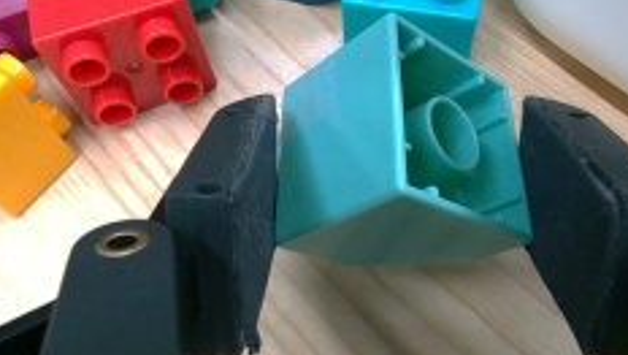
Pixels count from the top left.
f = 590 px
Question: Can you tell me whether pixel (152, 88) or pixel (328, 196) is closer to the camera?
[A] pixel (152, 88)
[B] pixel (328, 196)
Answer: [B] pixel (328, 196)

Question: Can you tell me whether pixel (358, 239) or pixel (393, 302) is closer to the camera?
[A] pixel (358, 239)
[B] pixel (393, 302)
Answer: [A] pixel (358, 239)

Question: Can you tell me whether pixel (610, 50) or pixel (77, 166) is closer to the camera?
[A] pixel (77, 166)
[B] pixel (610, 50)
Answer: [B] pixel (610, 50)

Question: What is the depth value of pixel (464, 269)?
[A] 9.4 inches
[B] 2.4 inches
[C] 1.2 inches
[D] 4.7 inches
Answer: [D] 4.7 inches

